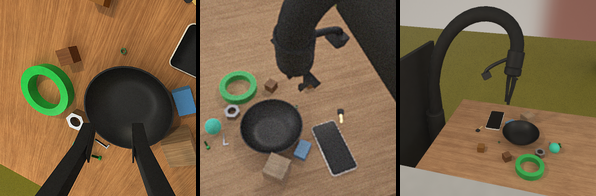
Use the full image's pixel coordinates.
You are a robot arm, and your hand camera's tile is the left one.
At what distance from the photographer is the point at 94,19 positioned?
10.83 inches

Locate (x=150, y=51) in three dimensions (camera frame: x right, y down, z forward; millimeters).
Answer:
(90, -79, 257)

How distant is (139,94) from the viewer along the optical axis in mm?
290

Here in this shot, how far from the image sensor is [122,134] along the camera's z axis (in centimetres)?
32.5

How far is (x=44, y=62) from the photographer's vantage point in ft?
1.152

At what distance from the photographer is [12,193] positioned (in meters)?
2.404

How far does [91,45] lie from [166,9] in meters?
0.138

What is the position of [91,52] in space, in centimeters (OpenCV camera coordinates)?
(-1.0, -8.5, 30.1)

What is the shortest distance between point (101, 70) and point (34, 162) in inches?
14.51

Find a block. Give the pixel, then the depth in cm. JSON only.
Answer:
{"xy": [184, 101], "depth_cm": 24.8}

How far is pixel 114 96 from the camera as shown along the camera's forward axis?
31.4cm

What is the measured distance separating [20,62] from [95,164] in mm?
298

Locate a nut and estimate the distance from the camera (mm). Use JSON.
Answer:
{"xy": [121, 50], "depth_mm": 273}

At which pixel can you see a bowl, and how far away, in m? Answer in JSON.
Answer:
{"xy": [128, 105], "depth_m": 0.309}

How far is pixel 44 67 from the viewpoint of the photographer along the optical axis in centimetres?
32.6

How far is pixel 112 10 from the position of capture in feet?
0.845
